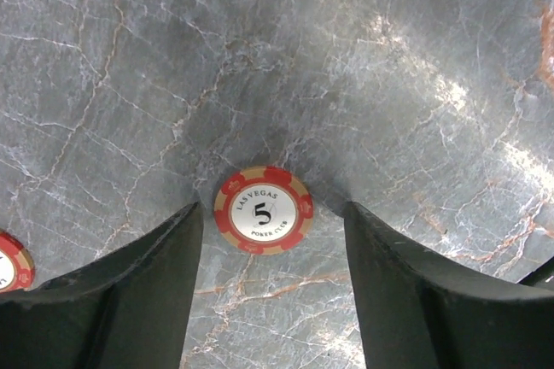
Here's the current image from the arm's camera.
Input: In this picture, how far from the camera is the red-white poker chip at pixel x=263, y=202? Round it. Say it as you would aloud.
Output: Fifteen centimetres.
